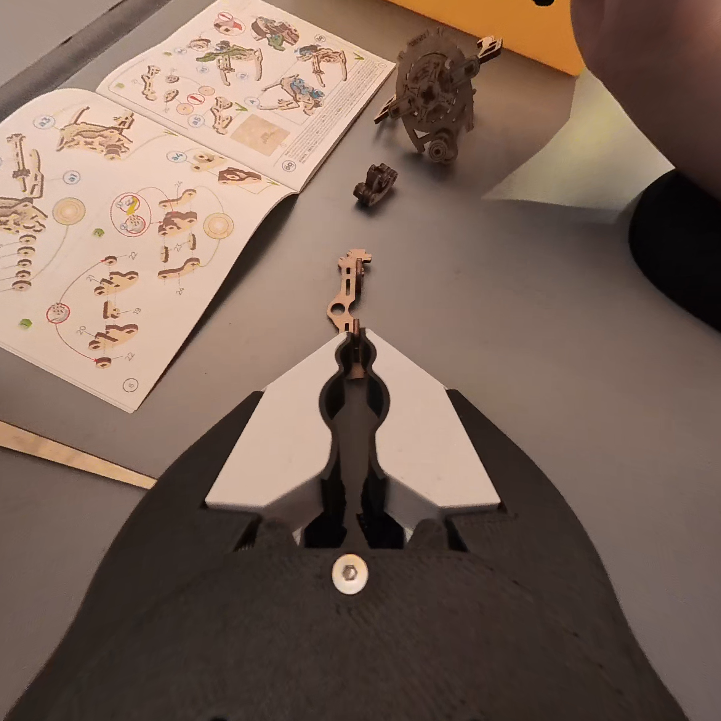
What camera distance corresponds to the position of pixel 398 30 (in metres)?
0.257

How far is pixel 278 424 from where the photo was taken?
84 mm

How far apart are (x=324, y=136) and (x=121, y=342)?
0.573ft

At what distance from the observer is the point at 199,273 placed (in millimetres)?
154

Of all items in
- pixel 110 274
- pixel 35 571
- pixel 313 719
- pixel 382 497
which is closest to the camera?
pixel 313 719

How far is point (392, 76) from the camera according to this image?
0.781ft

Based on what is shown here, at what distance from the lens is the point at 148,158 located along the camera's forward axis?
0.164 meters

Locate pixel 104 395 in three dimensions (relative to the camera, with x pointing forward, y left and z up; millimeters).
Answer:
(136, 114, -16)

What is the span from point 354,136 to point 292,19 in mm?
126

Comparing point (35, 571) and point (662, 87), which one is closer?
point (35, 571)

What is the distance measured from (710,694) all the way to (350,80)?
0.394 metres

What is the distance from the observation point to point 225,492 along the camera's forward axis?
6.7 centimetres

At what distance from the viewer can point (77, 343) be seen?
5.52 inches

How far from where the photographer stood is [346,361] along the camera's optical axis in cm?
12.6

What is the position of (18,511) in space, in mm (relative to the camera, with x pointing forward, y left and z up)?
(119, 133, -59)

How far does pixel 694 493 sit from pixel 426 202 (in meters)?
0.220

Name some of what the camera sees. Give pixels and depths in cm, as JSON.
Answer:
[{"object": "thin wooden stick", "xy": [64, 456], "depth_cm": 12.4}, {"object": "thin wooden leg strip", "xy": [347, 290], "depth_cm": 16.9}, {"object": "open instruction booklet", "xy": [152, 185], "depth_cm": 16.0}]

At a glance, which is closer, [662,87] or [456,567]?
[456,567]
